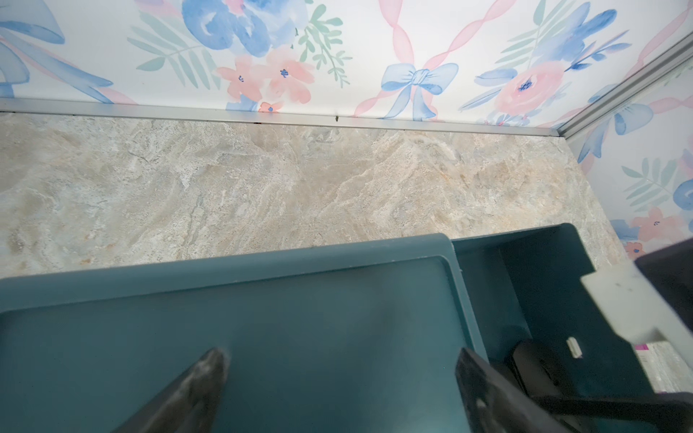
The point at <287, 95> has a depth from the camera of 40.8 cm.
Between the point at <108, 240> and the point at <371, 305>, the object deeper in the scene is the point at <108, 240>.
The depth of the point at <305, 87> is 40.1 cm.
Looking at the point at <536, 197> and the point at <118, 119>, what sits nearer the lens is the point at <118, 119>.
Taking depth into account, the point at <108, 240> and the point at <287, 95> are 31.2 cm apart.
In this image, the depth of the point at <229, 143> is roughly 37.0 cm.
